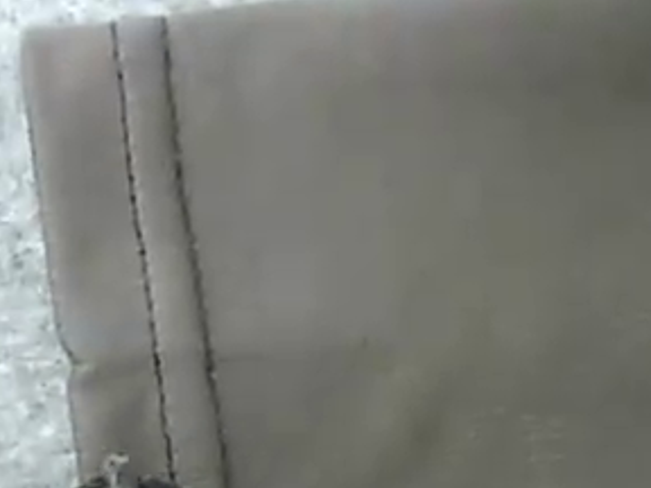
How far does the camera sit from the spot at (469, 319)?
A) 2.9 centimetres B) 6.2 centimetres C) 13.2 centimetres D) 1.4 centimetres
C
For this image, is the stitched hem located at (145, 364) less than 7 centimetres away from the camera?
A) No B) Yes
A
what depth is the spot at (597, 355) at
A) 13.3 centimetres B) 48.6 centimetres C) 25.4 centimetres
A
